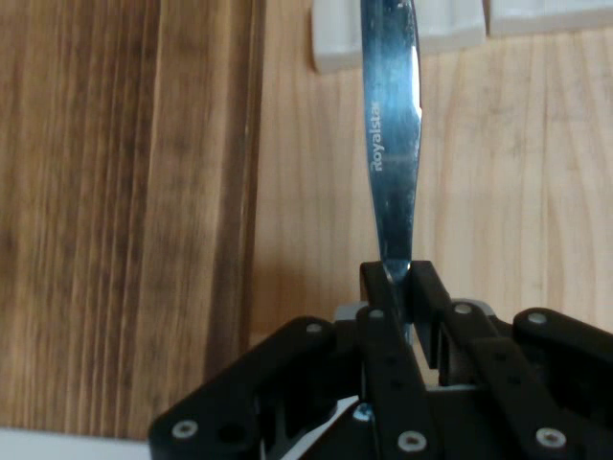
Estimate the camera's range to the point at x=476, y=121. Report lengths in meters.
0.353m

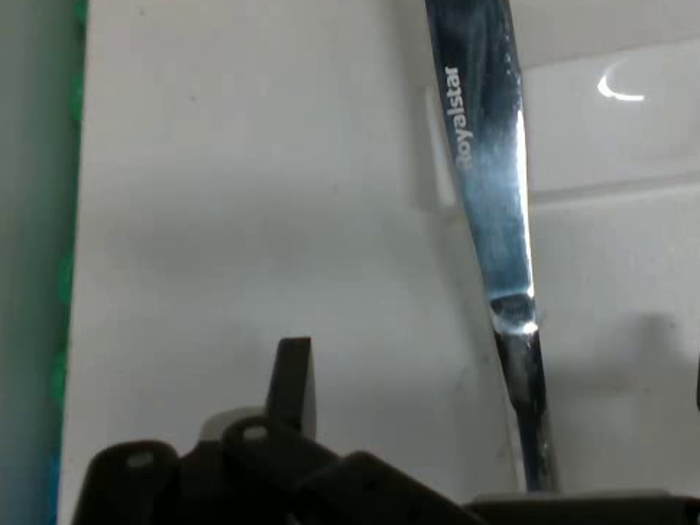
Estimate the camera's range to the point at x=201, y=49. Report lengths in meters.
0.242m

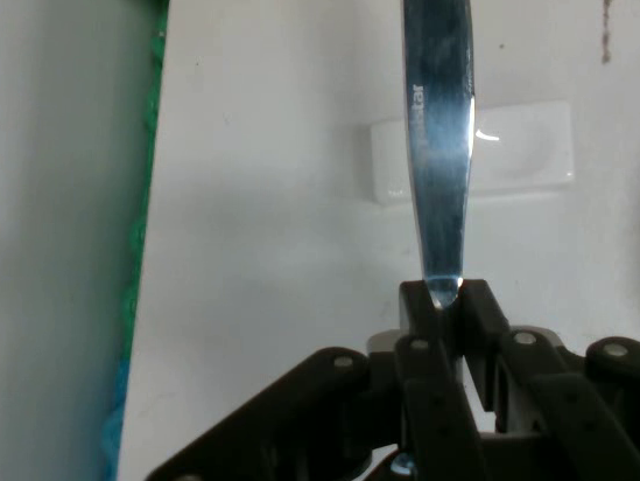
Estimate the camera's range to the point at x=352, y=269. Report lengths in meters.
0.288m

